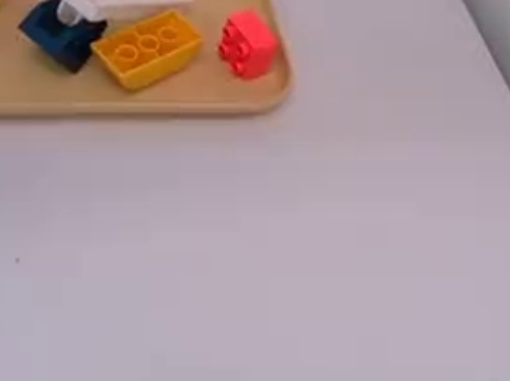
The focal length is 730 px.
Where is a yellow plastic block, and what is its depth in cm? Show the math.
Pixel: (157, 46)
Endpoints: (138, 24), (162, 78)
Size in the image = √((162 - 138)² + (78 - 24)²) = 59 px
Physical size ≈ 3.8 cm
Distance from the camera = focal length × physical size / size in the image = 730 × 3.8 / 59 = 47.0 cm
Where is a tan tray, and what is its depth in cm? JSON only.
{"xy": [0, 78], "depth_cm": 42.8}
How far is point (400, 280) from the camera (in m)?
0.414
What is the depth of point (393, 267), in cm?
41.8
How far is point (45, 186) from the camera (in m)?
0.393
